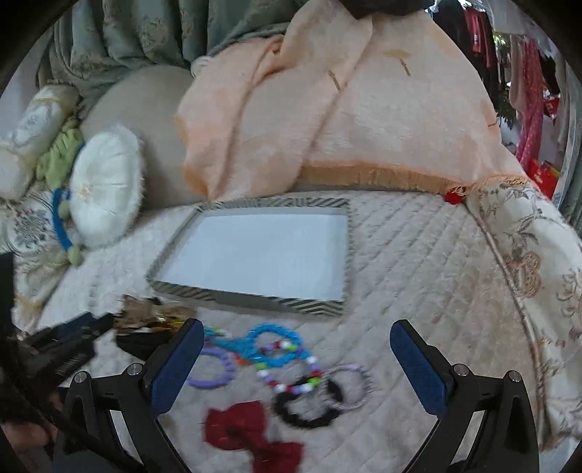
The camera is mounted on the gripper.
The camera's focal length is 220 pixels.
The surface at x=303, y=247 is at a depth of 371 millimeters.
The segment joining the surface at x=263, y=324 and the red bow near x=251, y=433 has a length of 139 millimeters.
Looking through the camera, the red bow near x=251, y=433 is about 163 millimeters away.
The distance between the lens and the surface at x=439, y=318 is 240 millimeters.
Checking the surface at x=245, y=224 against the surface at x=386, y=293, the farther from the camera turns out to be the surface at x=245, y=224.
The photo places the surface at x=194, y=396 at a depth of 211 millimeters.
Between the surface at x=263, y=324 and the surface at x=204, y=413, the more distant from the lens is the surface at x=263, y=324.
